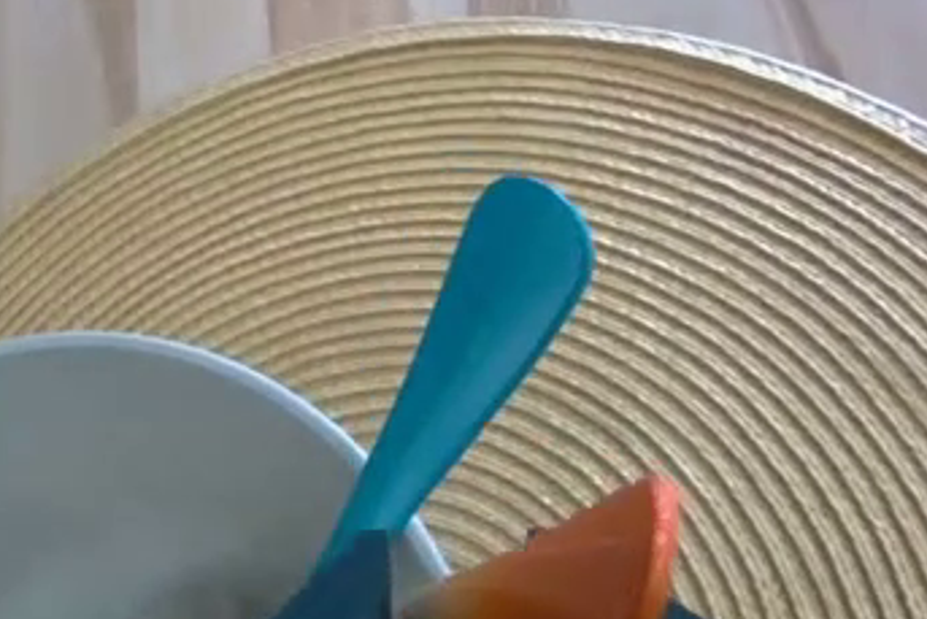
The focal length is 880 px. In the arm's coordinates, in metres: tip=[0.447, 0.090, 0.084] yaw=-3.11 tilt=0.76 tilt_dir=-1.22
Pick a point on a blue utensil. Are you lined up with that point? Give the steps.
Blue utensil: at (463, 352)
Spot straight below the gripper: (478, 576)
Error right in the picture ≈ 0.000 m
Error up in the picture ≈ 0.029 m
Picture right, in the arm's axes = (cos(yaw), sin(yaw)) = (cos(-3.11), sin(-3.11)) = (-1.000, -0.032)
Picture up, in the arm's axes = (-sin(yaw), cos(yaw)) = (0.032, -1.000)
Move = error right × picture right + error up × picture up = 0.000 × (-1.000, -0.032) + 0.029 × (0.032, -1.000) = (0.001, -0.029) m
Goal = tip + move = (0.447, 0.090) + (0.001, -0.029) = (0.448, 0.061) m
Distance to move = √(0.001² + (-0.029)²) = 0.029 m
Lined up (within 0.02 m)? 0.029 ≥ 0.02, so no
